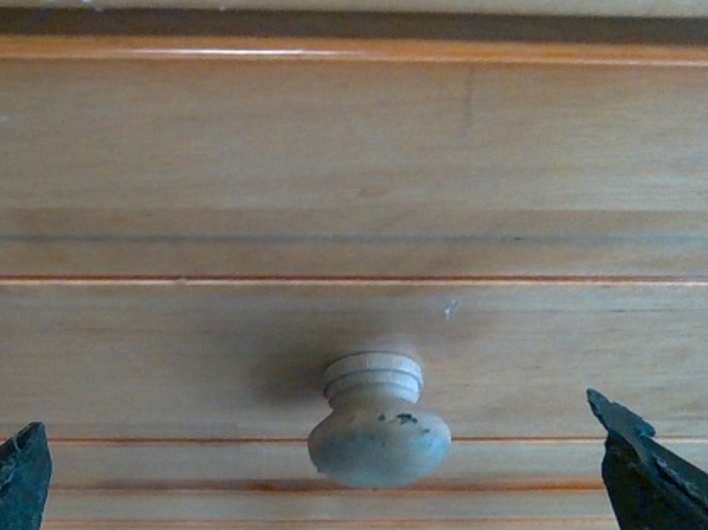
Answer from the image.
What depth would a depth sensor at the camera report for the pale knob @ (377, 427)?
Estimated at 104mm.
How far to the side of the end effector does the pale knob @ (377, 427) lie?
Roughly 10mm to the right.
